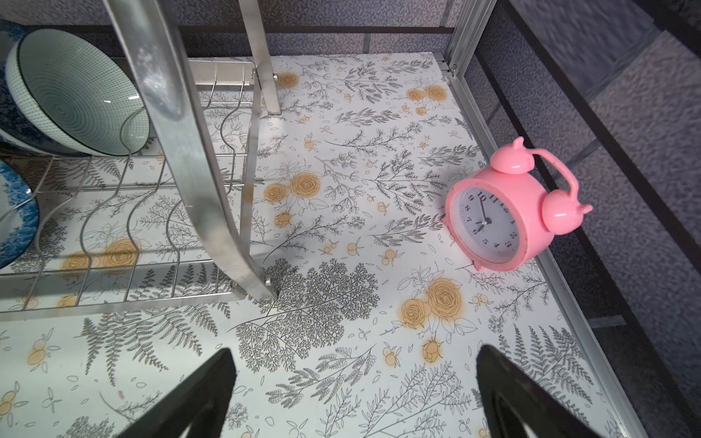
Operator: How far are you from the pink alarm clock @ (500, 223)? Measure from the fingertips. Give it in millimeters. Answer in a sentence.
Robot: The distance separating the pink alarm clock @ (500, 223) from the fingertips is 232 millimeters.
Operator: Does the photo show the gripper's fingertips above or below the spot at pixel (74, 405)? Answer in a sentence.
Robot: In the photo, the gripper's fingertips are above the spot at pixel (74, 405).
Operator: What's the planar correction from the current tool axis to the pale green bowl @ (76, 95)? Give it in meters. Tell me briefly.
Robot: Go 0.307 meters to the left and 0.083 meters up.
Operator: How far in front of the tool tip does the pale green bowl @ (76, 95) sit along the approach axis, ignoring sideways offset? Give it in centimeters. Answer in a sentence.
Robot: Only counting the approach direction, the pale green bowl @ (76, 95) is forward of the fingertip plane by 23.2 centimeters.
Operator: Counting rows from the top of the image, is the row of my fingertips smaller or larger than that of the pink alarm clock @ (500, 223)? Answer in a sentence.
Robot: The row number is larger for the fingertips.
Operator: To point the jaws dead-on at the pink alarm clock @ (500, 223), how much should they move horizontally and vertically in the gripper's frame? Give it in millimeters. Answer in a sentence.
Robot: It's 154 millimeters to the right and 31 millimeters down in the gripper's frame.
